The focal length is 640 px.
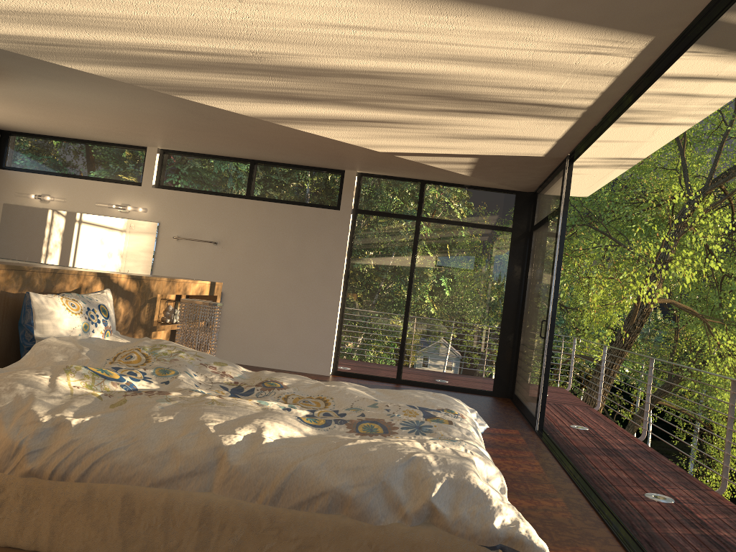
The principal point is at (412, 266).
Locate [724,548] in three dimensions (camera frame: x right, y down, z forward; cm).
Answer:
(155, 140, 316)

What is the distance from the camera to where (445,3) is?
106 inches

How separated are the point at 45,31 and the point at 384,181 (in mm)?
5074

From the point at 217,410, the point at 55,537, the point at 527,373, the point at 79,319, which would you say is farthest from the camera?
the point at 527,373

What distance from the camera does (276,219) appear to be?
7.67 meters

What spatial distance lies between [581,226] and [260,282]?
7194 millimetres

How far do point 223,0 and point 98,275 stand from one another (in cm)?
162

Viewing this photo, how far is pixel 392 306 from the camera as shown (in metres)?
7.67

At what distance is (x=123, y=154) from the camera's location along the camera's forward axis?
786 centimetres

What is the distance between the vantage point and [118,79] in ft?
11.4

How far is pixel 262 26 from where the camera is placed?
286 cm

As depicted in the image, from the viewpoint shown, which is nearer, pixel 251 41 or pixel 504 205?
pixel 251 41

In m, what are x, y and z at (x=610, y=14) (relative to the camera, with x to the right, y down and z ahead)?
(0.89, -1.13, 2.85)

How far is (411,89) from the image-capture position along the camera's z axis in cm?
379

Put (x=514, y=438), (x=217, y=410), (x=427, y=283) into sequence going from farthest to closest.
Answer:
(x=427, y=283) → (x=514, y=438) → (x=217, y=410)

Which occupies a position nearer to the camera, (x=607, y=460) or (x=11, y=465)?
(x=11, y=465)

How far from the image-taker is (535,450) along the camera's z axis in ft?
16.1

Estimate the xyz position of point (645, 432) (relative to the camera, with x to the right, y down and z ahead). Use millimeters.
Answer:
(2192, 1559, 5973)

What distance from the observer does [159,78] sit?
348 cm

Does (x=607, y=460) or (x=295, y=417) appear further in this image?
(x=607, y=460)

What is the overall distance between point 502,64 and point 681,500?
285 cm

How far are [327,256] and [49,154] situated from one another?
3729mm

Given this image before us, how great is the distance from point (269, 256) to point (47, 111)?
2.90m
